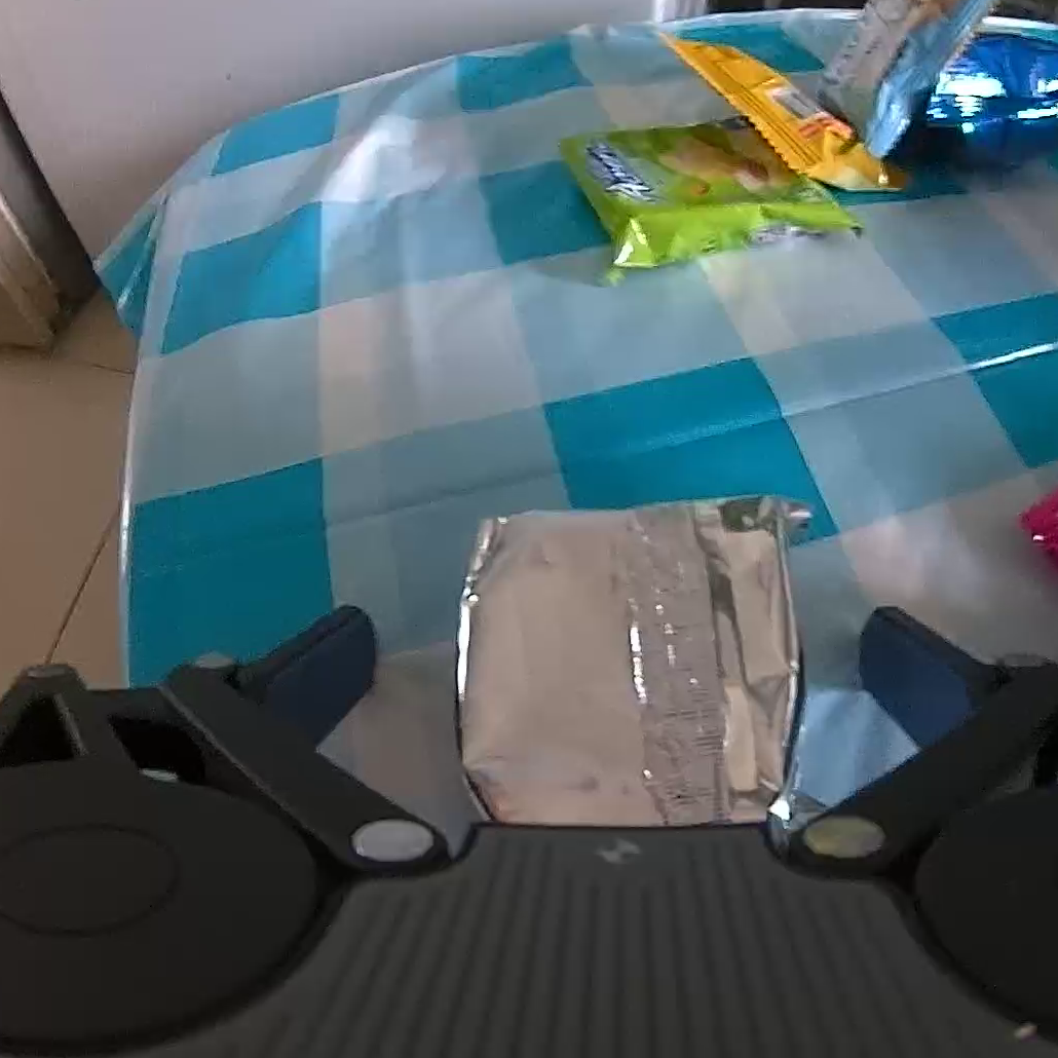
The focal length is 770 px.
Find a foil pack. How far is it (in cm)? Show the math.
Position in the image: (624, 645)
Edges: (457, 662), (799, 662)
Size in pixels = 799 - 457 = 342 px
Actual size: about 5.8 cm
Depth = focal length * actual size / size in pixels = 770 * 5.8 / 342 = 13.1 cm
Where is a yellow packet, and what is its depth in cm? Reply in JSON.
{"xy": [811, 140], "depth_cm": 20.2}
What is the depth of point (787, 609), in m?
0.128
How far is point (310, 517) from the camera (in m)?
0.170
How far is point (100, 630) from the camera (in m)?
0.444
